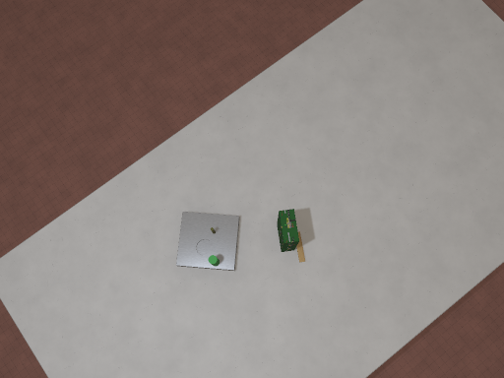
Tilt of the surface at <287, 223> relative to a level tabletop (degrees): 0
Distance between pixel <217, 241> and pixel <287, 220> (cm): 20.0
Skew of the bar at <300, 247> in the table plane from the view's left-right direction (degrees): 81
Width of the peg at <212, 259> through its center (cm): 1.8
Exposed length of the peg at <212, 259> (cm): 5.8
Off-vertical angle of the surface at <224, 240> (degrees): 90
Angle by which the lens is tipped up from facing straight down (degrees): 14
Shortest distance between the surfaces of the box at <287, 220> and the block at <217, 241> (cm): 8.4
